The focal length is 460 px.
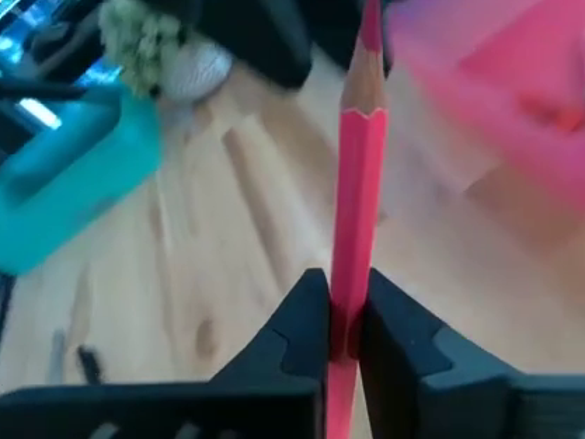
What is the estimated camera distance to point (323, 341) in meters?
0.071

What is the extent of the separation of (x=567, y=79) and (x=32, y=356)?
19.49 inches

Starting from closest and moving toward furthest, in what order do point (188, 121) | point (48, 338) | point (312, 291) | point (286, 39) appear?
point (312, 291)
point (286, 39)
point (48, 338)
point (188, 121)

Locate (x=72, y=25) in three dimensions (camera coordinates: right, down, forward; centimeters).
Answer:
(-46.0, -40.5, 94.8)

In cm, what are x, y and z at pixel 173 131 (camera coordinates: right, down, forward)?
(-14.4, -10.7, 55.1)

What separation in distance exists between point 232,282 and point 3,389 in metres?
0.270

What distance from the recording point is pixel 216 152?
0.462 m

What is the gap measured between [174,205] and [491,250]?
305 mm

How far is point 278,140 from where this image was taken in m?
0.411

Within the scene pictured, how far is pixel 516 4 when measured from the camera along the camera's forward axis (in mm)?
333

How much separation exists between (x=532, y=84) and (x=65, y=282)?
0.465 m

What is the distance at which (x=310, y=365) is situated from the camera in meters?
0.063

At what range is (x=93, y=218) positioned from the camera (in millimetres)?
534

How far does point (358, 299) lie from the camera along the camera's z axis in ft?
0.284

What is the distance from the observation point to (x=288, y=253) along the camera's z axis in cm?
32.4

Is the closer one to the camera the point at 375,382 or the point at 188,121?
the point at 375,382

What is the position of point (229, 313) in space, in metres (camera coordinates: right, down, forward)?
(-0.044, 0.066, 0.321)

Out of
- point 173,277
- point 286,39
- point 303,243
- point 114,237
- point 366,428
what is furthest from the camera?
point 114,237

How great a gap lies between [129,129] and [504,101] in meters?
0.369

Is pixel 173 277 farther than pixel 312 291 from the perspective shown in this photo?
Yes

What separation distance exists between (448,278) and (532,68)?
159 mm

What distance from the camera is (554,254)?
0.220 meters
